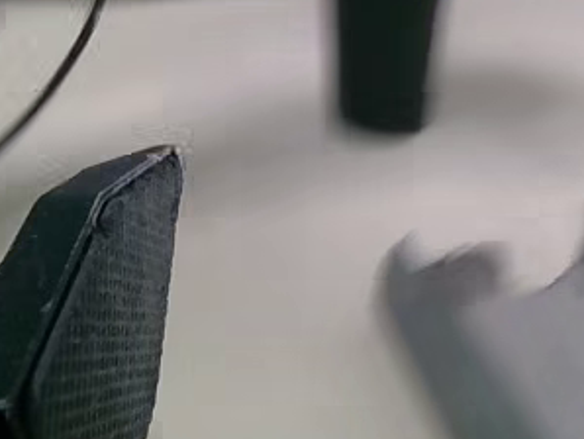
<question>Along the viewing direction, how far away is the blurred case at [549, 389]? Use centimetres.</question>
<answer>Its depth is about 27.7 centimetres.</answer>
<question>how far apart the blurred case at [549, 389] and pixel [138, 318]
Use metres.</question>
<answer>They're about 0.227 metres apart.</answer>
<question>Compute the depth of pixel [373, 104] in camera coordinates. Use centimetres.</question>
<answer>The camera is 43.0 centimetres from pixel [373, 104].</answer>
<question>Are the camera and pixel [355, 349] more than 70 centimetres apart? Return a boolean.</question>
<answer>False</answer>
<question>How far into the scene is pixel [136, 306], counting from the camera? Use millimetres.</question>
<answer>The camera is 82 millimetres from pixel [136, 306].</answer>
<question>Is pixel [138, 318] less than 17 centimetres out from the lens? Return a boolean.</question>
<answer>True</answer>
